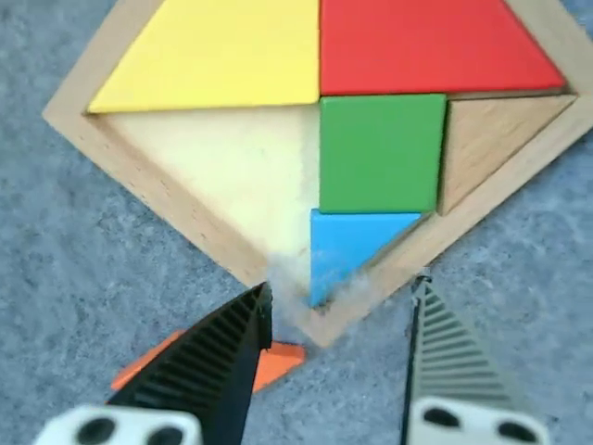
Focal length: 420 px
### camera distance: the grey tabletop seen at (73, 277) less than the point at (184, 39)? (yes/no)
No

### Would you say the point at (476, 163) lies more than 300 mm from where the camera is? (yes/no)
No

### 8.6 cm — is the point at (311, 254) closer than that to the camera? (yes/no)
No

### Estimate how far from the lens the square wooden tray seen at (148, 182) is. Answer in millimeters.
136 mm

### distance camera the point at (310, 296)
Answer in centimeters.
14.8 cm

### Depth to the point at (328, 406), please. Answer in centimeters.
17.0 cm

